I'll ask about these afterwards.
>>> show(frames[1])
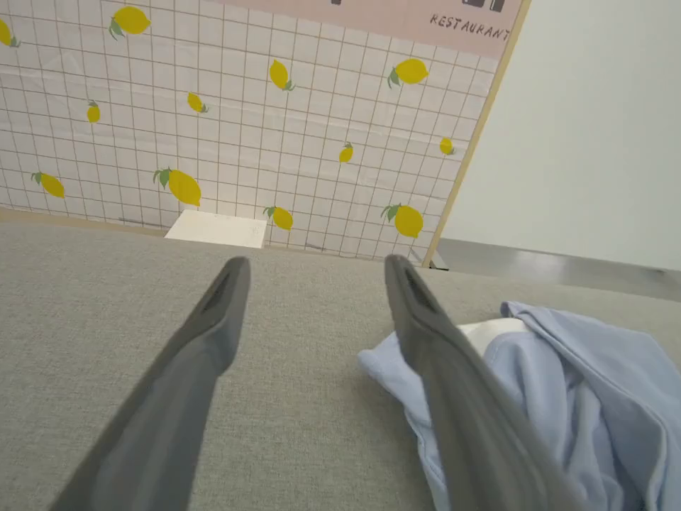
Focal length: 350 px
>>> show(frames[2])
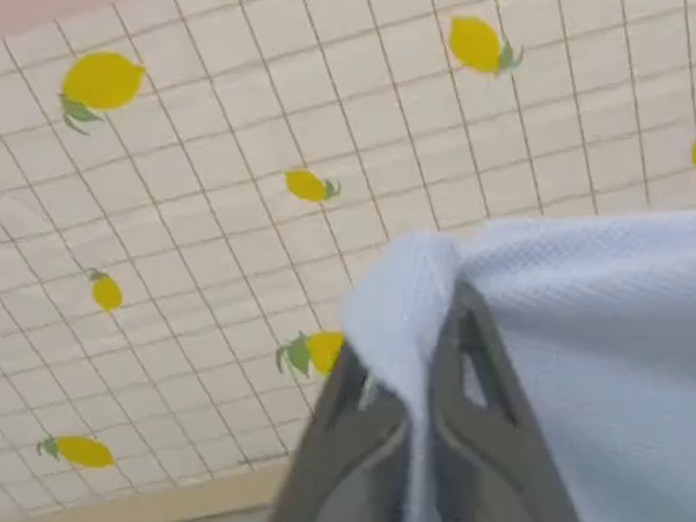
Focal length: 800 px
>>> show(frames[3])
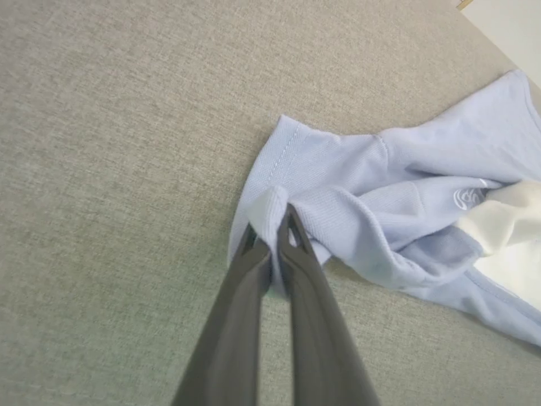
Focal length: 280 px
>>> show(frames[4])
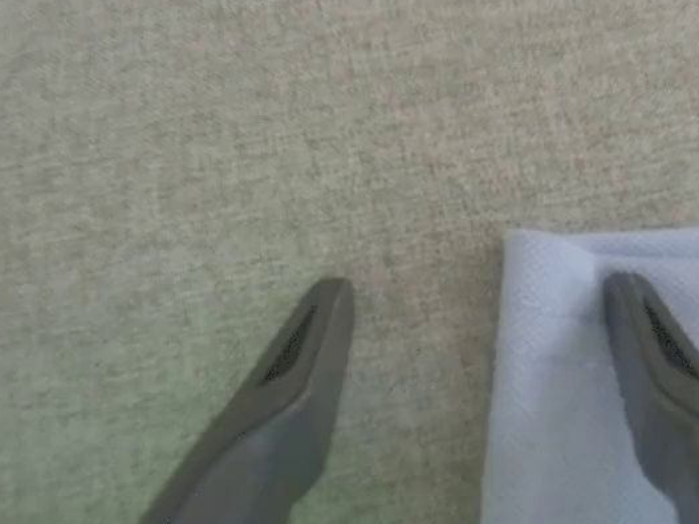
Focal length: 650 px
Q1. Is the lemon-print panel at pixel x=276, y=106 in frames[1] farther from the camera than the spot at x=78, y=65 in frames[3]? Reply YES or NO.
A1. YES

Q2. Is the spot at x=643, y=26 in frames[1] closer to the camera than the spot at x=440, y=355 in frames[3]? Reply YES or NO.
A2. NO

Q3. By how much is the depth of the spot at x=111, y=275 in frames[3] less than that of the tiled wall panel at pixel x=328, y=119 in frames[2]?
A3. 0.580 m

